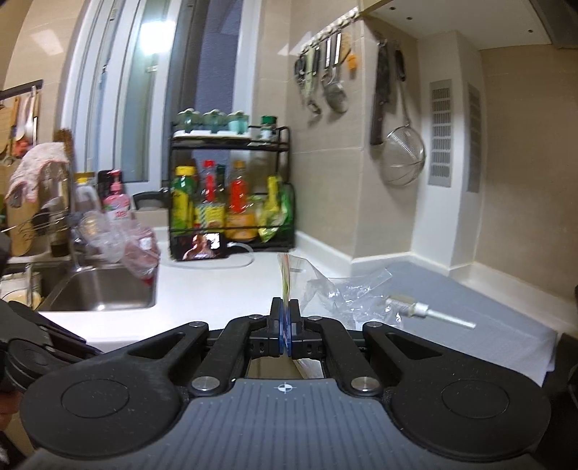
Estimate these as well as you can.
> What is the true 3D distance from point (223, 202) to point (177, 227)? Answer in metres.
The real-world distance between point (223, 202) and point (177, 227) is approximately 0.163 metres.
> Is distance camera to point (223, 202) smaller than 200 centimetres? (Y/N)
Y
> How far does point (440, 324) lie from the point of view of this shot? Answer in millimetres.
Relative to the camera, point (440, 324) sits at a depth of 448 millimetres.
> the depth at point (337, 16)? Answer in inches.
Relative to the camera, point (337, 16) sits at a depth of 23.7 inches.
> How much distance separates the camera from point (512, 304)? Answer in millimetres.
The z-distance from the camera to point (512, 304) is 526 millimetres.
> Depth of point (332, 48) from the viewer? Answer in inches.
Looking through the camera, point (332, 48) is about 24.4 inches away.
